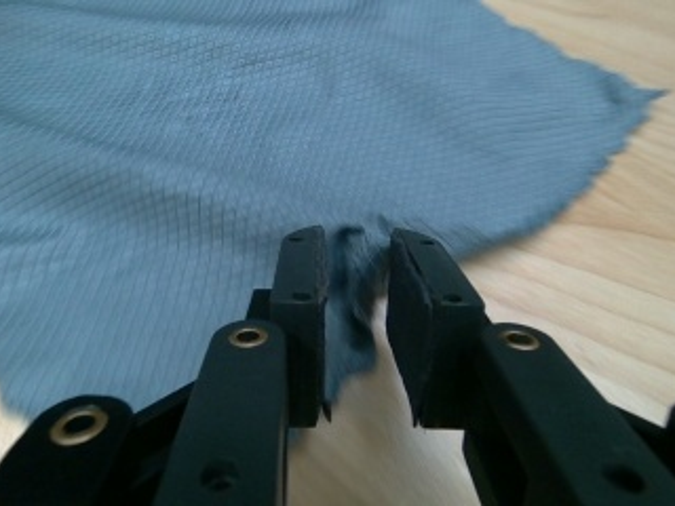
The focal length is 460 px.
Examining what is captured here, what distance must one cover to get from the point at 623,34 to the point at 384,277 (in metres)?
0.162

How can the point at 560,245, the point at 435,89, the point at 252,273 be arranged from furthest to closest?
the point at 435,89 → the point at 560,245 → the point at 252,273

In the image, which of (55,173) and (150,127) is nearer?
(55,173)

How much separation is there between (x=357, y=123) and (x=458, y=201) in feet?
0.145

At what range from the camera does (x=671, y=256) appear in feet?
0.449

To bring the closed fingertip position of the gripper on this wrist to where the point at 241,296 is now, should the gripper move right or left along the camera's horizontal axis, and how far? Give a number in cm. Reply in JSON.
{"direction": "left", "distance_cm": 2.7}

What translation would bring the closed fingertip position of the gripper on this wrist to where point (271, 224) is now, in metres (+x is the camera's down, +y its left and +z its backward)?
(-0.016, 0.021, -0.004)

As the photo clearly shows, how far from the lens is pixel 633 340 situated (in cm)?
12.3

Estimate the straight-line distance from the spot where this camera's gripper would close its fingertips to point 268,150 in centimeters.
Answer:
5.5

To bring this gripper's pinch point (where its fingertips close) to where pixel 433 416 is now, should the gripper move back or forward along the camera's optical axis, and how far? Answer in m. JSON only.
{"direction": "back", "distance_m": 0.035}

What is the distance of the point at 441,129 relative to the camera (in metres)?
0.150

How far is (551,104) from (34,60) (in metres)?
0.187

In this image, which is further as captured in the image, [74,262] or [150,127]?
[150,127]

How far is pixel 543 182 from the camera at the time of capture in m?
0.146

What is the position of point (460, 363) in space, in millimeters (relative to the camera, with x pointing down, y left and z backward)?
(18, -20, -75)

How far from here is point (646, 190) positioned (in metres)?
0.149

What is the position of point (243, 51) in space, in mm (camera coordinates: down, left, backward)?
(-73, 34, -165)

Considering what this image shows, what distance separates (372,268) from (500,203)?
48 millimetres

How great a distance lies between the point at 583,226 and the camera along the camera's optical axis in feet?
0.460

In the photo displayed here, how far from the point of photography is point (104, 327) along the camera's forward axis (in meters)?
0.100

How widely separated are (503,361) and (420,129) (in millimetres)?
100

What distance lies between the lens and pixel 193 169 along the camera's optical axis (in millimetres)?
130

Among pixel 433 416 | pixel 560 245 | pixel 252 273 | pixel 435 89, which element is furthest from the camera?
pixel 435 89

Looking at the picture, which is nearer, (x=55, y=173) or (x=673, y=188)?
(x=55, y=173)

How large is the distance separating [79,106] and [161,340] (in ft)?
0.327

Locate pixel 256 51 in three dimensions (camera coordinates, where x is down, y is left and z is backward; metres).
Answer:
(-0.073, 0.030, -0.165)

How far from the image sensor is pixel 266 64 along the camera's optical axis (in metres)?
0.163
